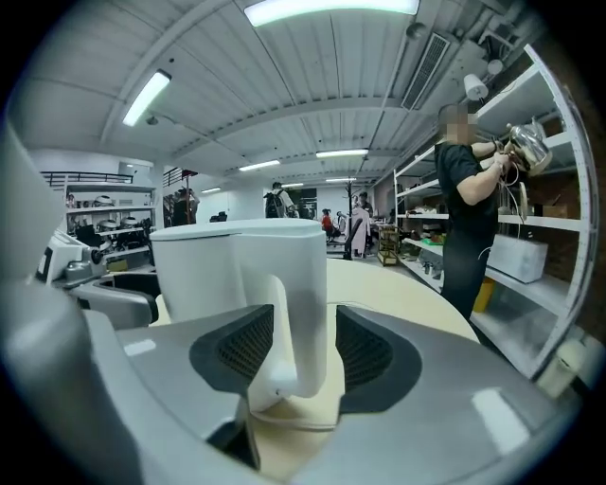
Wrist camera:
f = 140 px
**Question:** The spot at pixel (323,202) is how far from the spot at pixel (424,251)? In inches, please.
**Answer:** 135.0 in

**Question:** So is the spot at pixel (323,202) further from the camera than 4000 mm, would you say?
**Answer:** yes

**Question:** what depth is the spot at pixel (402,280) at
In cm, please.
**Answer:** 47.0 cm

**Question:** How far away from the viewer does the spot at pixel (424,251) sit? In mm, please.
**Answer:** 2102 mm

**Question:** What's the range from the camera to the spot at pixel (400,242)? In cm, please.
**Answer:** 269.4 cm

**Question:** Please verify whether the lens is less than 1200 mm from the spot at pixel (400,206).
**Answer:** no

